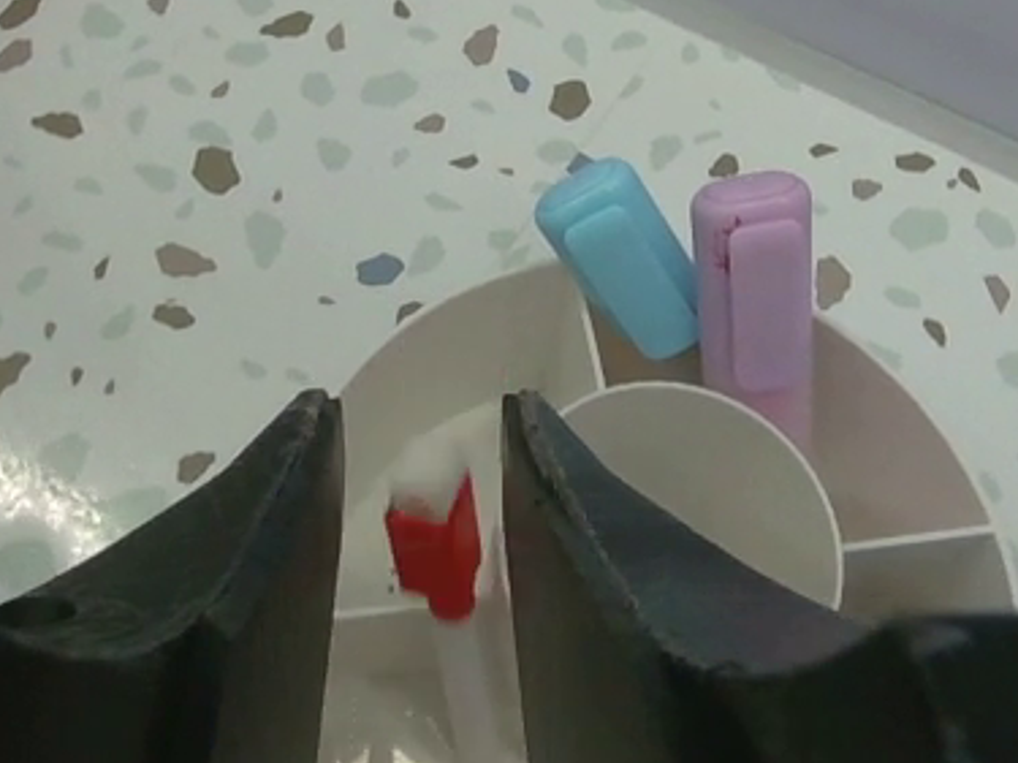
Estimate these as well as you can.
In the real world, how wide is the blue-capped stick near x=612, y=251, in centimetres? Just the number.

2.2

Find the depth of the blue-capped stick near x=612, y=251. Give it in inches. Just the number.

8.8

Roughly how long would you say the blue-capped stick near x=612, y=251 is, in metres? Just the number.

0.047

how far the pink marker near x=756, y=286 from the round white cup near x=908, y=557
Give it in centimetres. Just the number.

6.8

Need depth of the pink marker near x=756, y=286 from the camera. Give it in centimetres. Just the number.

21.4

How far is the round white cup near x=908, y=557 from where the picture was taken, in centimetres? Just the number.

22.4

